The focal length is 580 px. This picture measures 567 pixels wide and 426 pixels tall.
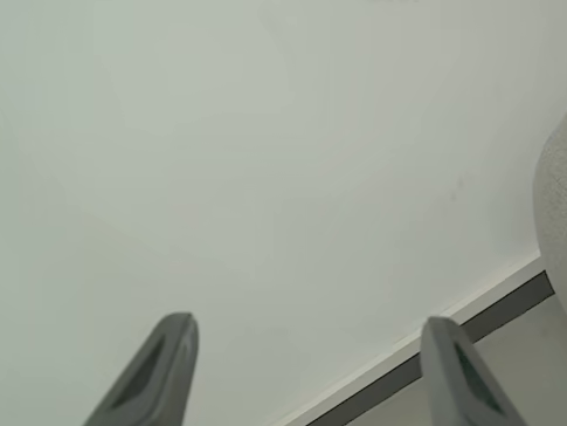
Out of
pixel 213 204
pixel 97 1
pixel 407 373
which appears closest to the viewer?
pixel 97 1

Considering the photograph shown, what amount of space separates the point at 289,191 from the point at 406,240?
160 millimetres

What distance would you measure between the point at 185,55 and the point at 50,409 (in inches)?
21.10

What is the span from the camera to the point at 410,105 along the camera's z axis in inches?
25.19

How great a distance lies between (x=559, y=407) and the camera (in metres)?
0.61

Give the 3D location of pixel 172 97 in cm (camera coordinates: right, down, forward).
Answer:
(-12.0, -12.0, 63.4)

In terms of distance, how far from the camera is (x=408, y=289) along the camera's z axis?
2.415ft

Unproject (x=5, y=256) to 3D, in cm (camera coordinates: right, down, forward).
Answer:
(-34.2, 5.5, 70.8)

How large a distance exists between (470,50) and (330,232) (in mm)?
253

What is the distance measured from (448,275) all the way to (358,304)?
12.3cm

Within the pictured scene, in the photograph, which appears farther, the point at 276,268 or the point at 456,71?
the point at 276,268

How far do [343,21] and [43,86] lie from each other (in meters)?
0.32

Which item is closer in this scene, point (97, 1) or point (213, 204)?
point (97, 1)

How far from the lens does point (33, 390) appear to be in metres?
0.79

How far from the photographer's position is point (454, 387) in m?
0.09

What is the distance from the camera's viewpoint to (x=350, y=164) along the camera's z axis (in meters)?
0.67

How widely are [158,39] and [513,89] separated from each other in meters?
0.38

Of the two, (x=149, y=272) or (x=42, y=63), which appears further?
(x=149, y=272)

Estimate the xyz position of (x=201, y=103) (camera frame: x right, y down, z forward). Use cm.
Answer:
(-9.0, -11.5, 63.6)

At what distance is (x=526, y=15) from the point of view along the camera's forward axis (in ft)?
1.98

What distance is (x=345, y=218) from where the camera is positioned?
694mm

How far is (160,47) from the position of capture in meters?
0.61

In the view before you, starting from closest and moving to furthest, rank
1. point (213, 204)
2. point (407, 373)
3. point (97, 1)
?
point (97, 1), point (213, 204), point (407, 373)
